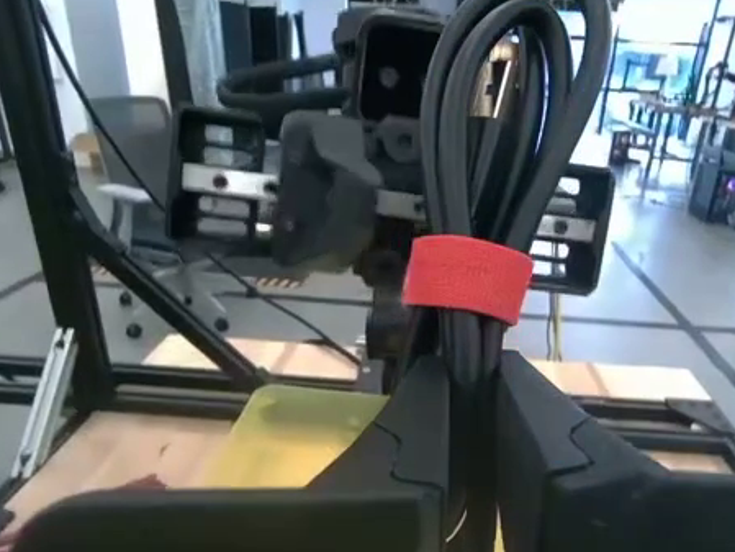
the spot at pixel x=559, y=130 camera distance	10.1 cm
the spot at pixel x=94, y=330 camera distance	60.2 cm
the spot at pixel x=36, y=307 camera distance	268.0 cm
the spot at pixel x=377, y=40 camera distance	22.5 cm
